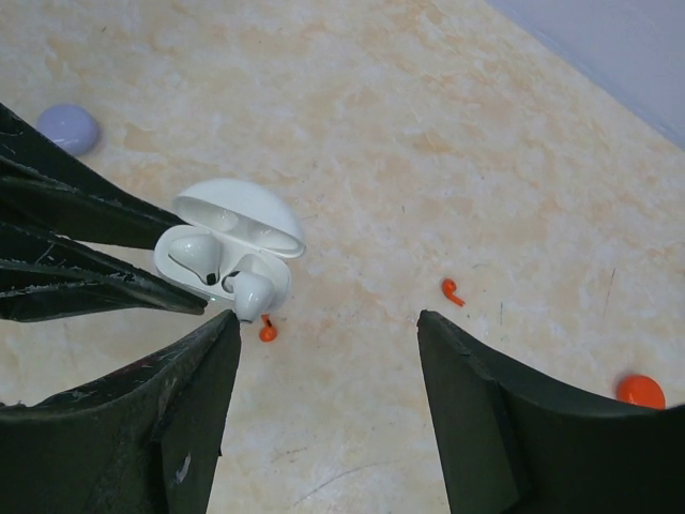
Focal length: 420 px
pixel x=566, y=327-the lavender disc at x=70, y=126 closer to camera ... lavender disc at x=70, y=126
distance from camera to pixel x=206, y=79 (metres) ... 0.447
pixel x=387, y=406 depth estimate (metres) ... 0.393
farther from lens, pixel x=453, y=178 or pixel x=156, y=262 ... pixel x=453, y=178
